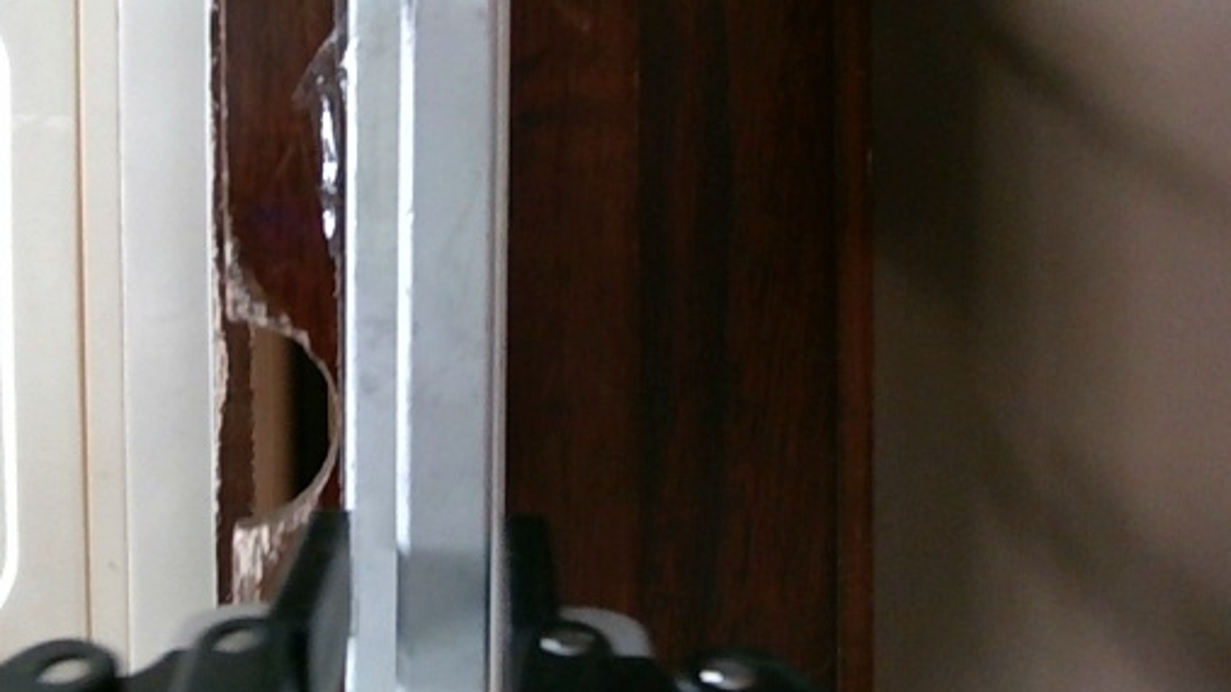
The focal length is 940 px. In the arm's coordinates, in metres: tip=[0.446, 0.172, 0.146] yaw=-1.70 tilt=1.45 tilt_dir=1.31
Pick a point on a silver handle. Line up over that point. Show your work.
Silver handle: pixel (421, 202)
Going straight down, the gripper lands at: (410, 516)
Gap right in the image ≈ 0.004 m
Gap up in the image ≈ 0.055 m
Image right, in the arm's axes = (cos(yaw), sin(yaw)) = (cos(-1.70), sin(-1.70)) = (-0.129, -0.992)
Image up, in the arm's axes = (-sin(yaw), cos(yaw)) = (0.992, -0.129)
Move = gap right · image right + gap up · image up = 0.004 · (-0.129, -0.992) + 0.055 · (0.992, -0.129) = (0.054, -0.011) m
Target = tip + move = (0.446, 0.172) + (0.054, -0.011) = (0.500, 0.161) m
Length of the move = √(0.054² + (-0.011)²) = 0.055 m
Lined up already (within 0.02 m)? 0.055 ≥ 0.02, so no
